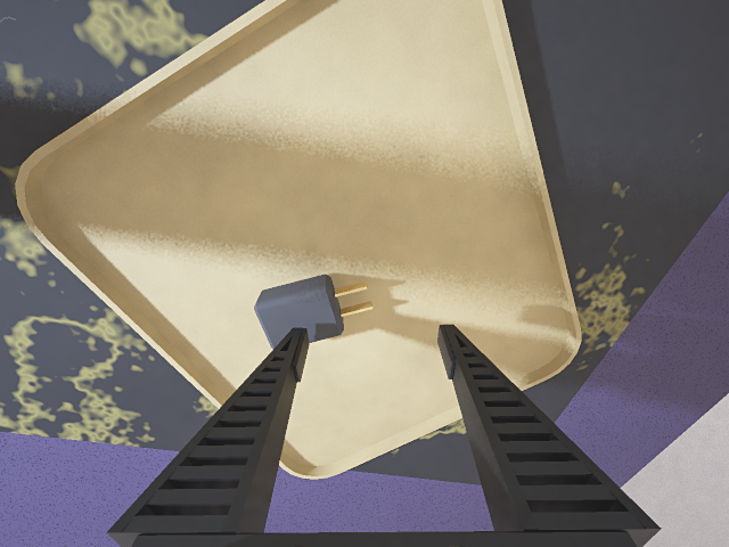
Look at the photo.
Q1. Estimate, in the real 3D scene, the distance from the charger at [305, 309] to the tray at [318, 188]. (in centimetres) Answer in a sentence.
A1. Between the charger at [305, 309] and the tray at [318, 188], the distance is 6.1 centimetres.

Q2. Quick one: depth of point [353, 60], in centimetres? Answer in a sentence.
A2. The camera is separated from point [353, 60] by 12.8 centimetres.

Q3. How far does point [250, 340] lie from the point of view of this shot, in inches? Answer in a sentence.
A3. The distance between the lens and point [250, 340] is 7.0 inches.

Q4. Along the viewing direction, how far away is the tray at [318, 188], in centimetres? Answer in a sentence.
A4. In this image, the depth of the tray at [318, 188] is roughly 14.8 centimetres.

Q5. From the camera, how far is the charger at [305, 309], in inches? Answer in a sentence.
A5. The range from the camera to the charger at [305, 309] is 5.9 inches.

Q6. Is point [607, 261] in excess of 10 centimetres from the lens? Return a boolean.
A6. true

